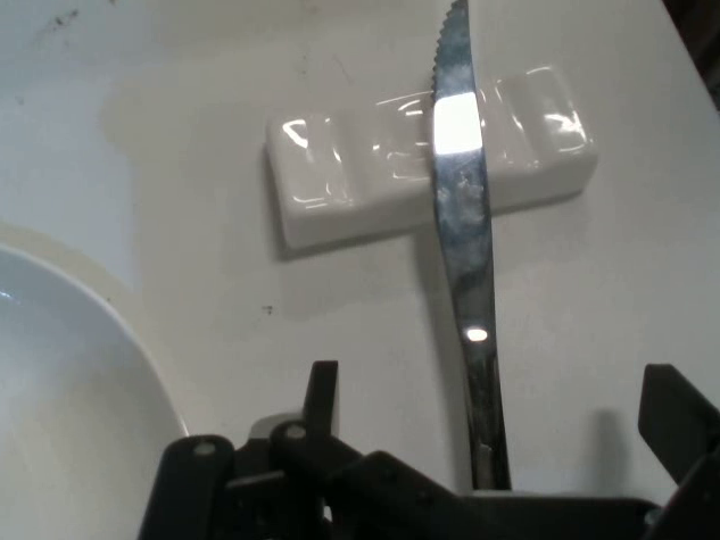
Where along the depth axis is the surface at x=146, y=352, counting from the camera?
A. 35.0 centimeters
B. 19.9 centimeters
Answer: B
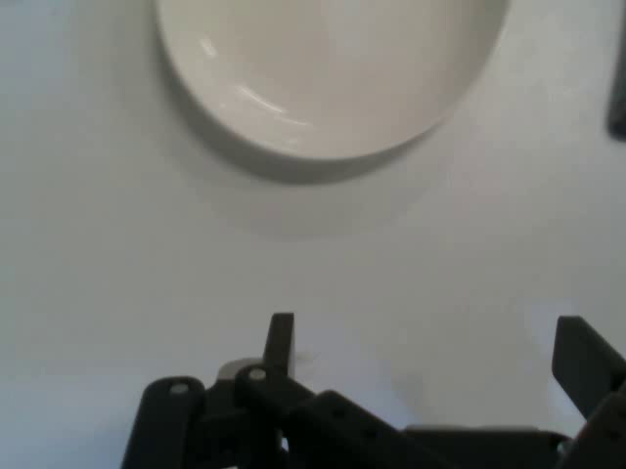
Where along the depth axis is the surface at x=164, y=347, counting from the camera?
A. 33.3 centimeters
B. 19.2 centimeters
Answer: A
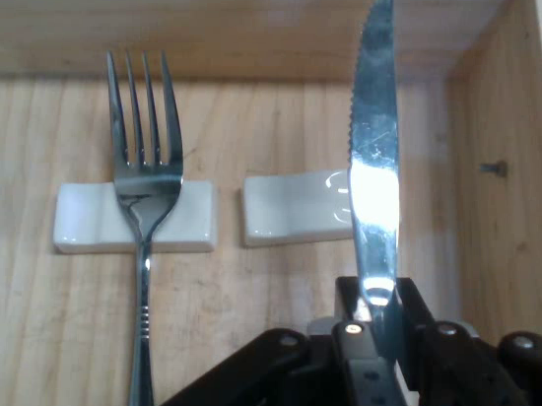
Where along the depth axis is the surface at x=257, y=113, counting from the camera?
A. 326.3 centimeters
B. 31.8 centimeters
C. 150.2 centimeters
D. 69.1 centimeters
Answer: B
